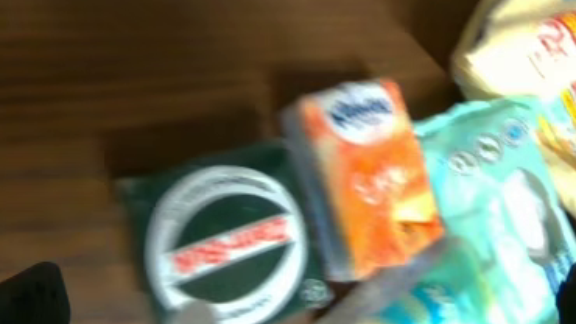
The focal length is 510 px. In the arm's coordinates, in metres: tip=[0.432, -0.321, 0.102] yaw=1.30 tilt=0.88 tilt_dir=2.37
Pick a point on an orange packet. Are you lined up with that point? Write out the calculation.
Orange packet: at (347, 123)
Going straight down, the gripper lands at: (181, 280)
Offset right in the image ~ 0.058 m
Offset up in the image ~ 0.059 m
Image right, in the arm's axes = (cos(yaw), sin(yaw)) = (cos(1.30), sin(1.30)) = (0.267, 0.964)
Image up, in the arm's axes = (-sin(yaw), cos(yaw)) = (-0.964, 0.267)
Move = offset right * image right + offset up * image up = 0.058 * (0.267, 0.964) + 0.059 * (-0.964, 0.267) = (-0.041, 0.072) m
Target = tip + move = (0.432, -0.321) + (-0.041, 0.072) = (0.391, -0.249) m
Length of the move = sqrt((-0.041)**2 + 0.072**2) = 0.083 m
Lined up (within 0.02 m)? 0.083 >= 0.02, so no
